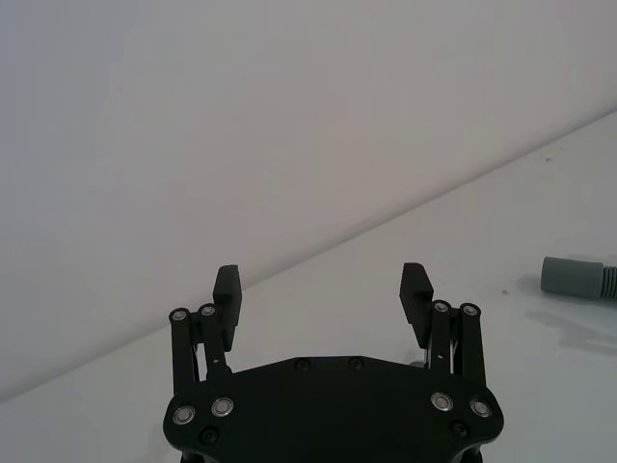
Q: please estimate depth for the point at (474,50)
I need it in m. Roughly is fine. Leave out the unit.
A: 0.45
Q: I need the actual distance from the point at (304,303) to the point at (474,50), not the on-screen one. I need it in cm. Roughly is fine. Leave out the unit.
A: 37
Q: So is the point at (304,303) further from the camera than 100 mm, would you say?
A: Yes.
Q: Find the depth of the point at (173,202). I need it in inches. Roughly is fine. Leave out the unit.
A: 13
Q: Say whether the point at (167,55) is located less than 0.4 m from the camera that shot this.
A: Yes.
